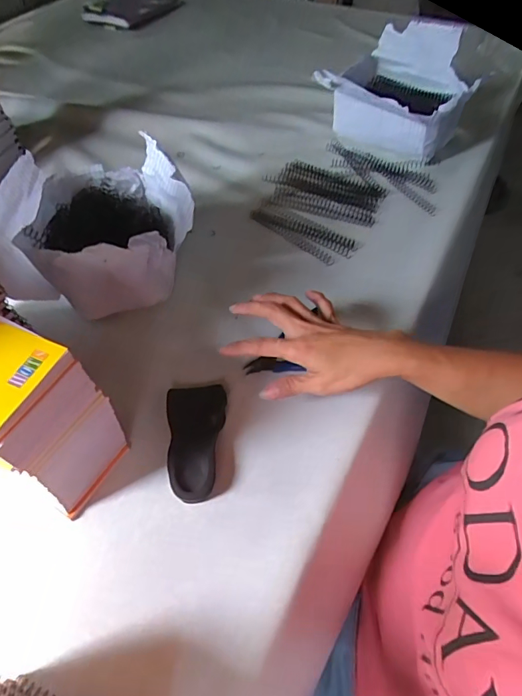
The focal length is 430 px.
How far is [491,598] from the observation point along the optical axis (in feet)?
0.852

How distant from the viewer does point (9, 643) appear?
344 millimetres

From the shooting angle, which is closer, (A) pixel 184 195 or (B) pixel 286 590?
(B) pixel 286 590

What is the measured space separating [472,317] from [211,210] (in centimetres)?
118.9

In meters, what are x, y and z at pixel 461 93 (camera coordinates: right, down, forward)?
(0.288, -0.365, 0.618)

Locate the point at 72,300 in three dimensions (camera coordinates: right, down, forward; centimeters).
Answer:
(-21.9, -5.5, 50.0)

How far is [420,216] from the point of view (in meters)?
0.617

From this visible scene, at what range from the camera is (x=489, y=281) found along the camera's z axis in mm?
1421

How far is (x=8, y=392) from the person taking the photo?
292 mm

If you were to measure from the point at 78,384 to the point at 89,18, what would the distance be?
3.714 ft

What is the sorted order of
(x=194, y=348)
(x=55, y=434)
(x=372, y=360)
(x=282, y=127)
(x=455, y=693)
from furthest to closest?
(x=282, y=127), (x=194, y=348), (x=372, y=360), (x=55, y=434), (x=455, y=693)

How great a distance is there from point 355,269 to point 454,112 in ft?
0.946

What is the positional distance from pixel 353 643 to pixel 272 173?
2.037 ft

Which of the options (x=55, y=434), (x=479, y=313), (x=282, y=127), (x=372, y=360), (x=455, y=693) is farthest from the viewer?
(x=479, y=313)

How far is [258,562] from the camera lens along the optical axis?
1.207 feet

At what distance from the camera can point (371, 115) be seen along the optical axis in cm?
64.2

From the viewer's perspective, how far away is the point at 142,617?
1.140 feet

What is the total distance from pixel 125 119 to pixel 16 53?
0.426 m

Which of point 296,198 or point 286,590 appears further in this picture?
point 296,198

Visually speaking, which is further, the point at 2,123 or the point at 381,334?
the point at 2,123

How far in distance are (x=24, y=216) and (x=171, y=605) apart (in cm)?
44.5

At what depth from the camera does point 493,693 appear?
0.229m

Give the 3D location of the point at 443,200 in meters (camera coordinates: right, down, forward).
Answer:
(0.270, -0.218, 0.635)
